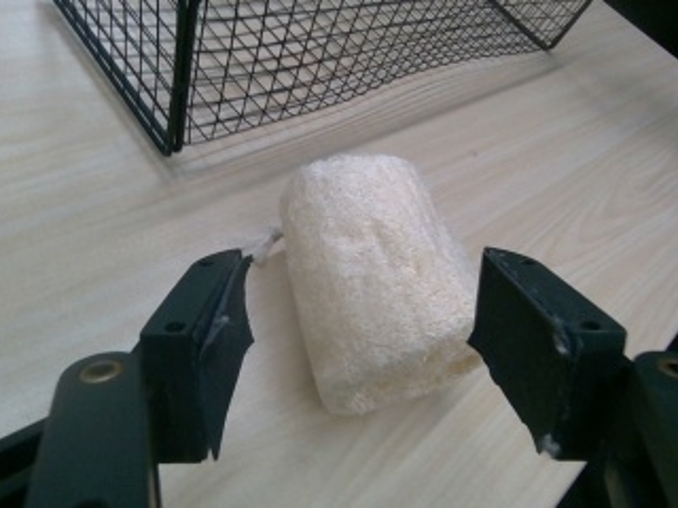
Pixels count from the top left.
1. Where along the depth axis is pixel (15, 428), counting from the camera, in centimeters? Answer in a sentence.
Looking through the camera, pixel (15, 428) is about 13.0cm away.
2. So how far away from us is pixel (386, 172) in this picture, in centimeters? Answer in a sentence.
From the lens, pixel (386, 172) is about 16.1cm away.
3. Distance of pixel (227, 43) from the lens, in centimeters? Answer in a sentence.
Seen from the camera, pixel (227, 43) lies at a depth of 26.0cm.
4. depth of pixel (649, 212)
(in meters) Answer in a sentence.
The depth of pixel (649, 212) is 0.325m.
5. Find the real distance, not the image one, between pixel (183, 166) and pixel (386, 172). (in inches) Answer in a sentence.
The straight-line distance between pixel (183, 166) and pixel (386, 172) is 3.8in.
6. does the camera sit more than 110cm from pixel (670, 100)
no
